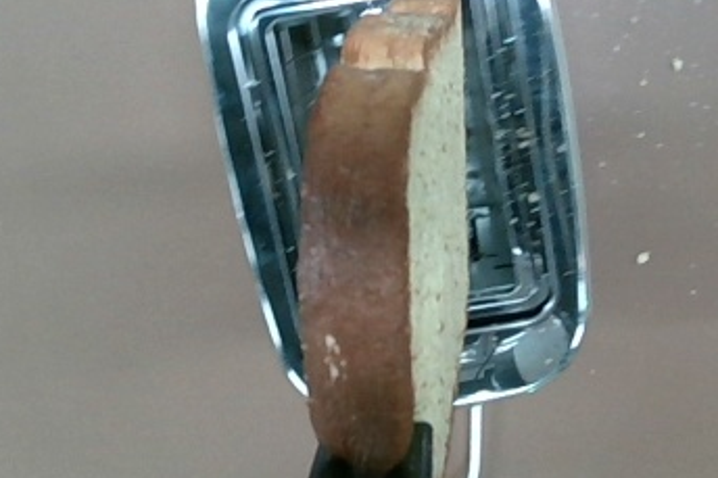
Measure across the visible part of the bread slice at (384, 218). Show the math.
Actual size ≈ 8.5 cm
Endpoints: (384, 13), (384, 470)
Size in the image = 470 − 13 = 457 px
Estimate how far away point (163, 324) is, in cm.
56.9
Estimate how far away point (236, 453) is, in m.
0.590
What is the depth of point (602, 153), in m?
0.537
